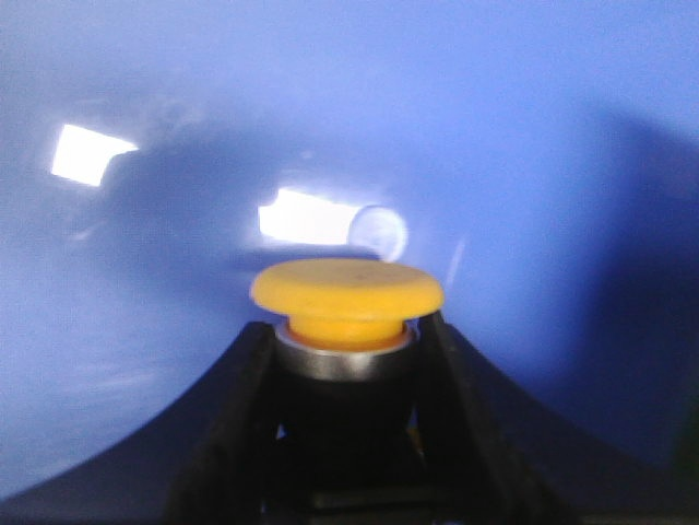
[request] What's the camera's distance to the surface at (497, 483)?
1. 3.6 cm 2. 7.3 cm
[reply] 2
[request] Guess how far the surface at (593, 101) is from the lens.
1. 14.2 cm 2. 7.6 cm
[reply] 1
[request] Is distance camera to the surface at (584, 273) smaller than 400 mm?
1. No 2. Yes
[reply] 2
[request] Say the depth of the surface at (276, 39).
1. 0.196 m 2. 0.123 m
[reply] 2
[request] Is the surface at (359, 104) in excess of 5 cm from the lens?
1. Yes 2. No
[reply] 1
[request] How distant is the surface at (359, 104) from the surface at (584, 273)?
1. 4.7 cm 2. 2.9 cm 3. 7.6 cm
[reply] 3
